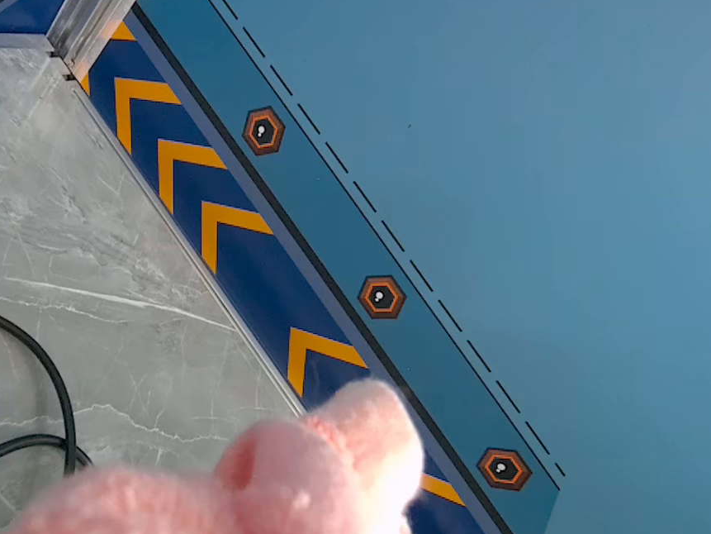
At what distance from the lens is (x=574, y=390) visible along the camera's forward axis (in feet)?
1.840

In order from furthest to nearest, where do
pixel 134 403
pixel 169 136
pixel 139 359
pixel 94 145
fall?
pixel 169 136 > pixel 94 145 > pixel 139 359 > pixel 134 403

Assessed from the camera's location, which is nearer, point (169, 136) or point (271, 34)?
point (271, 34)

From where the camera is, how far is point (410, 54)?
1.695 ft

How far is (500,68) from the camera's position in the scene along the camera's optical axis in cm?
50.3

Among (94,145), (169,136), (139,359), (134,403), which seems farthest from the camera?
(169,136)

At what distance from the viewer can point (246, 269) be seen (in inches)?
24.35

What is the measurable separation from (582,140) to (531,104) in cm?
4.7

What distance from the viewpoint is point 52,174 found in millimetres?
438

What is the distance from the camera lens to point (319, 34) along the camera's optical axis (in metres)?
0.531

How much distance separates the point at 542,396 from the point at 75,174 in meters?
0.472

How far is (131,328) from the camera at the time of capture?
0.427 metres

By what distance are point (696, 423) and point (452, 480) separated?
21.3cm

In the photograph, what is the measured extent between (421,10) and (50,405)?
1.381 feet

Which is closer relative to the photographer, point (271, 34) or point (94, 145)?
point (94, 145)

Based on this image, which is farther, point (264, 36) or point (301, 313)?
point (301, 313)

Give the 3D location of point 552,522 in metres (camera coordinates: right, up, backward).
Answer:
(0.182, -0.236, -0.604)

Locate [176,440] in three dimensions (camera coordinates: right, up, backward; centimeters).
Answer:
(-14.0, -12.6, -40.7)

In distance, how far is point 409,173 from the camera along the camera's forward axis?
1.788 feet

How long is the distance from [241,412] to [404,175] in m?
0.254

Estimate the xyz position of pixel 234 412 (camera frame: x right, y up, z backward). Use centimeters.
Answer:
(-10.9, -12.1, -47.8)

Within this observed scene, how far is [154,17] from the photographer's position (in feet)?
1.858

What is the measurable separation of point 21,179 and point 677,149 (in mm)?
509
